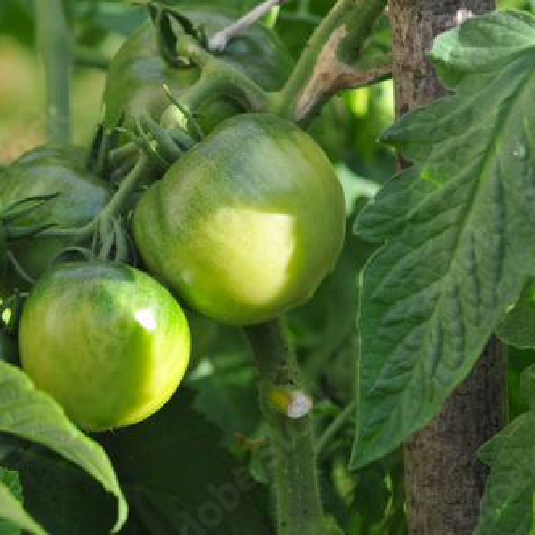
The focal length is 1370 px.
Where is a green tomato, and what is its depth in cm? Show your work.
Position in the image: (244, 221)
Edge pixels: (171, 287), (323, 152)
Apparent size = sqrt((323 - 171)^2 + (287 - 152)^2) = 203 px
Real size: about 6.1 cm
Distance from the camera = focal length * real size / apparent size = 1370 * 6.1 / 203 = 41.2 cm
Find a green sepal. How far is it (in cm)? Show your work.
Position in the image: (24, 207)
Edge pixels: (0, 218), (58, 194)
Apparent size = sqrt((58 - 0)^2 + (218 - 194)^2) = 63 px
Real size: about 2.1 cm
Distance from the camera = focal length * real size / apparent size = 1370 * 2.1 / 63 = 45.7 cm
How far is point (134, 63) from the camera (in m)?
0.500
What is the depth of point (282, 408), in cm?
45.0
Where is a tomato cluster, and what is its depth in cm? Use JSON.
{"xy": [82, 226], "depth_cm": 44.9}
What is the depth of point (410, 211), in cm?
38.8
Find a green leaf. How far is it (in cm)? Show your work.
Position in the image: (461, 221)
Edge pixels: (381, 456), (532, 18)
Apparent size = sqrt((532 - 381)^2 + (456 - 18)^2) = 463 px
Real size: about 12.9 cm
Distance from the camera = focal length * real size / apparent size = 1370 * 12.9 / 463 = 38.2 cm
